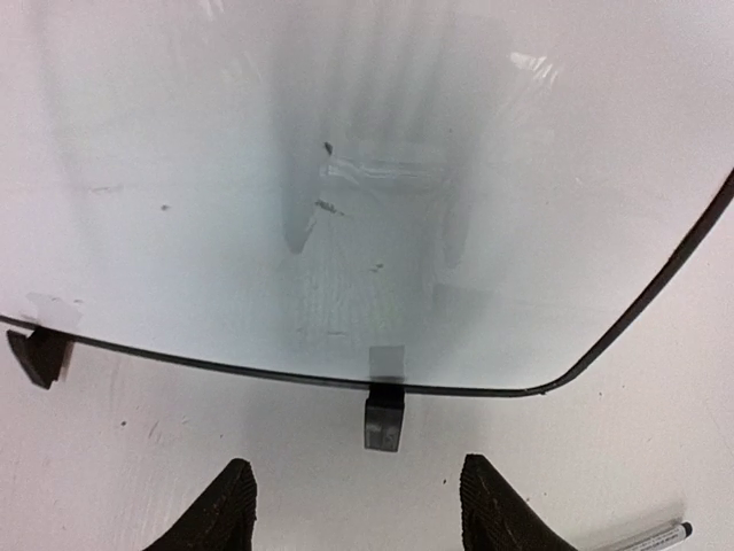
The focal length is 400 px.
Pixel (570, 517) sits 14 centimetres from the camera.
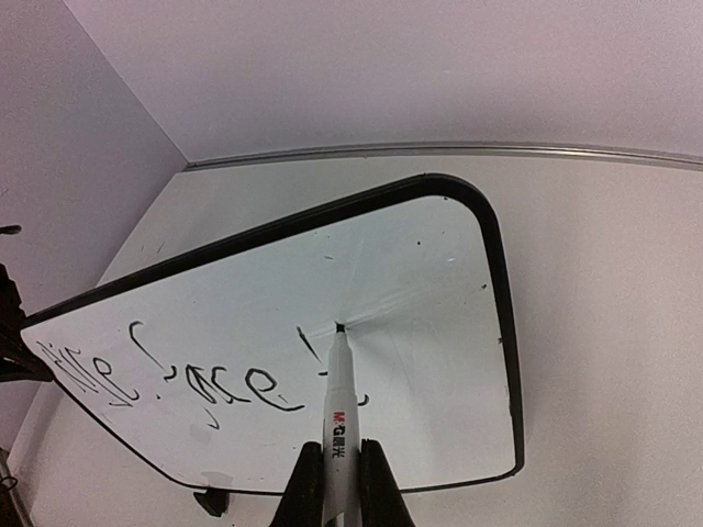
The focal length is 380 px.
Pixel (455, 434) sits 18 centimetres from the camera.
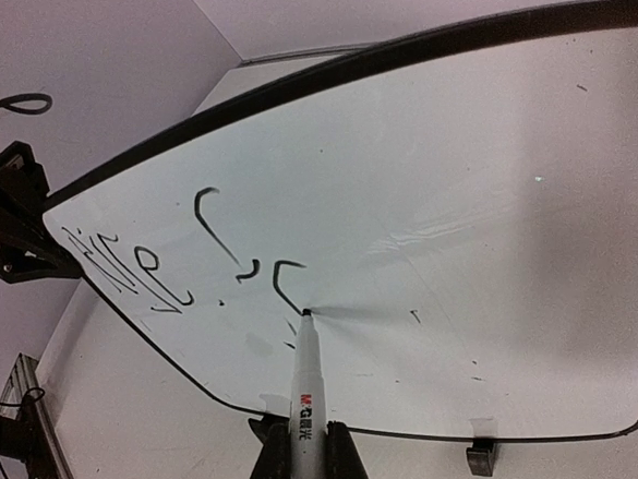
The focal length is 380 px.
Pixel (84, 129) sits 55 centimetres from the camera.
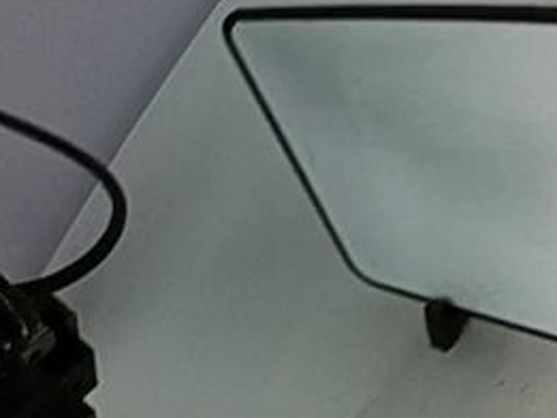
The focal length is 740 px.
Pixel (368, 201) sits 41 centimetres from the camera.
